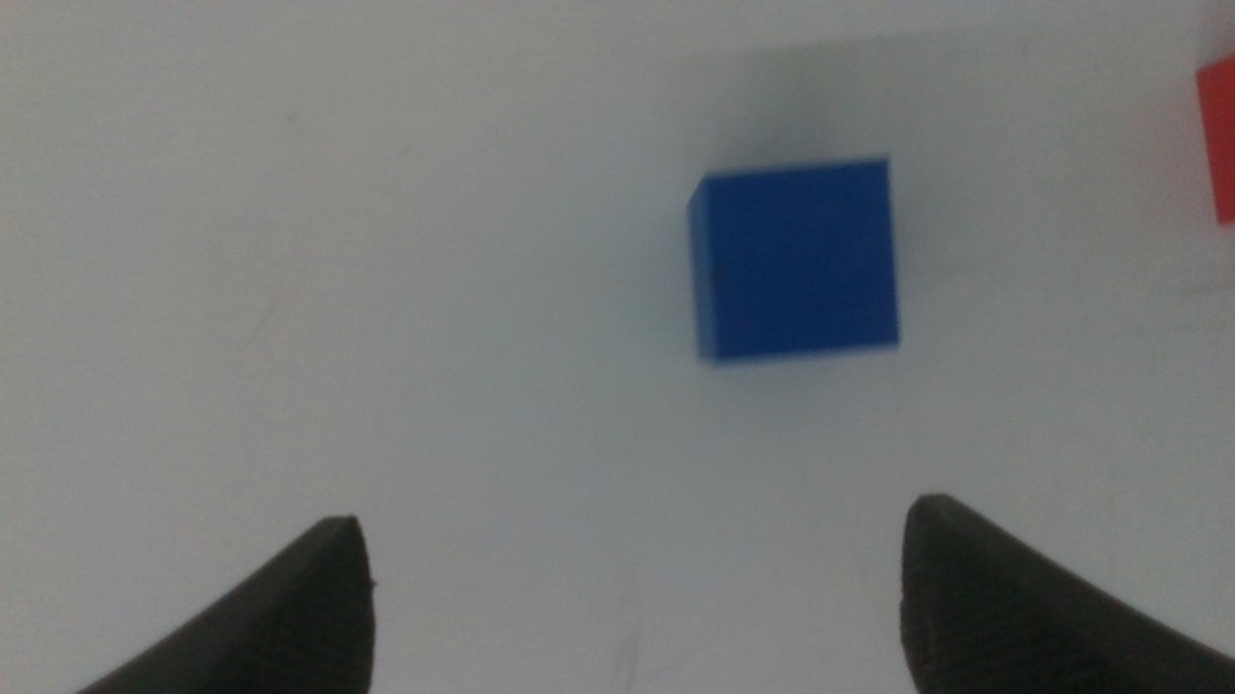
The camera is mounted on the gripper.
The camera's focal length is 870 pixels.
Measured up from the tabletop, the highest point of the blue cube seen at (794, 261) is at 2.0 inches.
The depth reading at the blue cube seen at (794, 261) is 9.1 inches.
